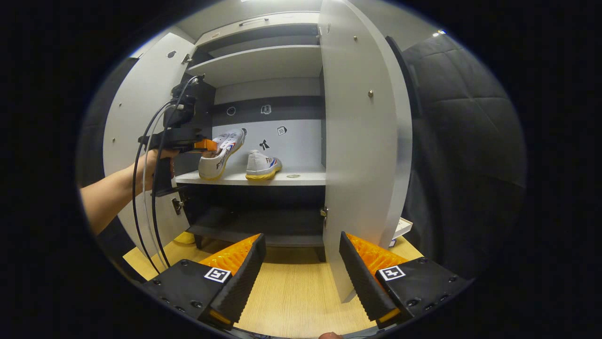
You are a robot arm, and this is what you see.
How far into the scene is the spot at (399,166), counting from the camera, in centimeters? 8.9 centimeters
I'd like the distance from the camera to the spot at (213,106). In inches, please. 21.5 inches
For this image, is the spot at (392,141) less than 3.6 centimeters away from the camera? No
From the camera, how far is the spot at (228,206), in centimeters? 56.1 centimeters
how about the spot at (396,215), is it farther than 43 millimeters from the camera Yes
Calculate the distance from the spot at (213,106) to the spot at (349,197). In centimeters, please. 70.5 centimeters
